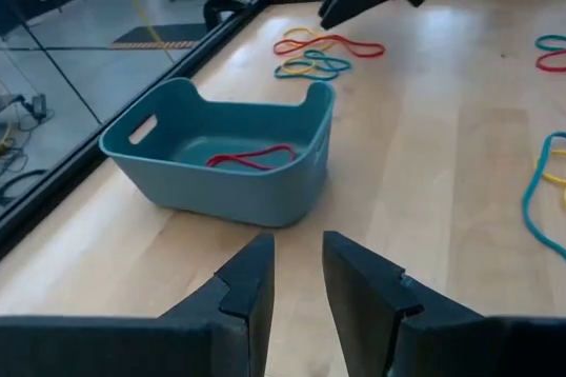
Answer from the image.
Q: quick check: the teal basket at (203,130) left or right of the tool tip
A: left
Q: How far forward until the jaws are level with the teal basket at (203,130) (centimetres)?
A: 21 centimetres
